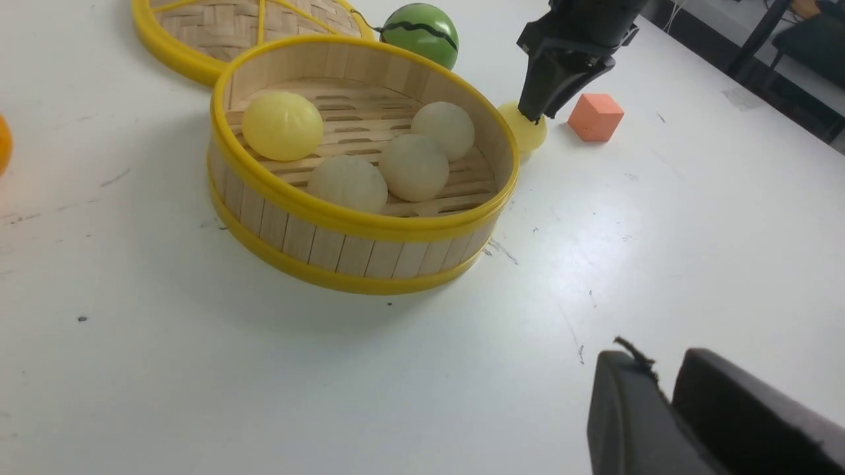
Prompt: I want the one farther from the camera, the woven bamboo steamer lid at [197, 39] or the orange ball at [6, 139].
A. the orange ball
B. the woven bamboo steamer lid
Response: B. the woven bamboo steamer lid

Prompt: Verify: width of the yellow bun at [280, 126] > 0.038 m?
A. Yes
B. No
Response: A. Yes

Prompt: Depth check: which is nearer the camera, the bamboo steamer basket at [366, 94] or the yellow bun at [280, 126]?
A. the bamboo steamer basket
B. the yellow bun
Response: B. the yellow bun

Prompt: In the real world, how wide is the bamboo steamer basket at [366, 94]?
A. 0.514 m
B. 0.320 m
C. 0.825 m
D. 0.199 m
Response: D. 0.199 m

